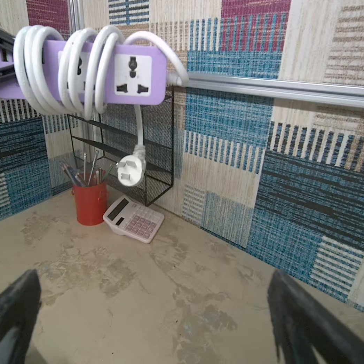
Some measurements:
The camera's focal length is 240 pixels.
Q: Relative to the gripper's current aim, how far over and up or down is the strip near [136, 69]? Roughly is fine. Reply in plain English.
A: Just 2 centimeters to the left and 6 centimeters up.
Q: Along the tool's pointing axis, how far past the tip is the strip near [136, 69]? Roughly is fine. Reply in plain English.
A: 16 centimeters from the fingertips.
